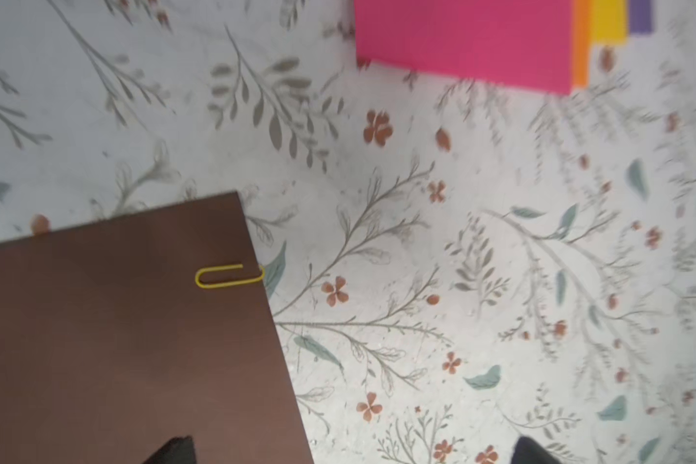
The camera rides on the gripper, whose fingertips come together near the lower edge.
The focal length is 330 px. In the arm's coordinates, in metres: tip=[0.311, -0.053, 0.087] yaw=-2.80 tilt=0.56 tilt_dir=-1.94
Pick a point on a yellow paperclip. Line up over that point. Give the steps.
Yellow paperclip: at (228, 276)
Where the gripper would land: (293, 368)
Gap right in the image ≈ -0.029 m
Gap up in the image ≈ 0.043 m
Image right, in the arm's axes = (cos(yaw), sin(yaw)) = (cos(-2.80), sin(-2.80)) = (-0.942, -0.335)
Image up, in the arm's axes = (-sin(yaw), cos(yaw)) = (0.335, -0.942)
Move = gap right × image right + gap up × image up = -0.029 × (-0.942, -0.335) + 0.043 × (0.335, -0.942) = (0.042, -0.031) m
Goal = tip + move = (0.311, -0.053) + (0.042, -0.031) = (0.353, -0.084) m
Distance to move = √(0.042² + (-0.031)²) = 0.052 m
Lined up already (within 0.02 m)? 0.052 ≥ 0.02, so no
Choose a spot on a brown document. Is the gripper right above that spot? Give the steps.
Brown document: at (83, 371)
Where the gripper would land: (293, 368)
Gap right in the image ≈ -0.084 m
Gap up in the image ≈ 0.009 m
Image right, in the arm's axes = (cos(yaw), sin(yaw)) = (cos(-2.80), sin(-2.80)) = (-0.942, -0.335)
Image up, in the arm's axes = (-sin(yaw), cos(yaw)) = (0.335, -0.942)
Move = gap right × image right + gap up × image up = -0.084 × (-0.942, -0.335) + 0.009 × (0.335, -0.942) = (0.082, 0.020) m
Goal = tip + move = (0.311, -0.053) + (0.082, 0.020) = (0.393, -0.033) m
Distance to move = √(0.082² + 0.020²) = 0.084 m
Lined up (within 0.02 m)? 0.084 ≥ 0.02, so no
